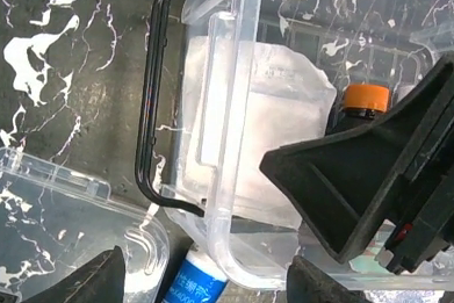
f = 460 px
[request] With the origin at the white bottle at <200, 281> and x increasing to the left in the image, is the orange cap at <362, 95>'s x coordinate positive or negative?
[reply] negative
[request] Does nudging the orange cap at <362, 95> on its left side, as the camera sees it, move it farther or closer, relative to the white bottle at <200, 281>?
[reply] farther
